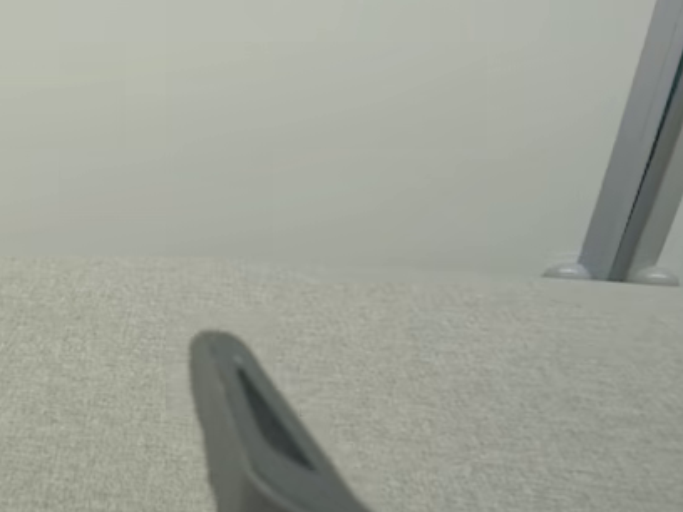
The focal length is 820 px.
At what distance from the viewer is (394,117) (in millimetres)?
717

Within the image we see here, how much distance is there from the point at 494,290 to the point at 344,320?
0.301 feet

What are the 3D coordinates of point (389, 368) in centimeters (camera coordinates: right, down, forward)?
(1.8, 4.7, 36.0)

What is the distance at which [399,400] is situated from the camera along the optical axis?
1.112 feet

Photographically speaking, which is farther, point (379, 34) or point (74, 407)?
point (379, 34)

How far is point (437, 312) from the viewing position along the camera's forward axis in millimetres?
422

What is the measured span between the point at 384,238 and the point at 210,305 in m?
0.38

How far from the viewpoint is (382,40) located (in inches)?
27.16

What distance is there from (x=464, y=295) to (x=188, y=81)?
0.34 metres

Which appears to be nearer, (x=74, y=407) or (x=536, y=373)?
(x=74, y=407)

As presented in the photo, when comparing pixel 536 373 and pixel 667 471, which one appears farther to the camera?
pixel 536 373

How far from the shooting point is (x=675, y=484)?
317 mm

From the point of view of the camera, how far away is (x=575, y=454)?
32.3cm

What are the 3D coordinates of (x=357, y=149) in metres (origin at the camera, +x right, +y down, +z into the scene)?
(0.011, -0.087, 0.726)

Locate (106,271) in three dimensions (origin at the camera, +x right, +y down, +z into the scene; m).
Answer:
(-0.120, 0.008, 0.423)

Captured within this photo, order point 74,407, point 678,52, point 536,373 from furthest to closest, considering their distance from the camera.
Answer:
point 678,52
point 536,373
point 74,407

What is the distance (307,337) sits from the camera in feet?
1.25

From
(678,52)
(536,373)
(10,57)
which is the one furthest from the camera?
(678,52)

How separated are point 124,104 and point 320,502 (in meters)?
0.65

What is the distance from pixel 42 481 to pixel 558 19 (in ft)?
1.84

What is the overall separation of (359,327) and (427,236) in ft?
1.25

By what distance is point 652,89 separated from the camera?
28.93 inches

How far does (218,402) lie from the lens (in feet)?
0.31
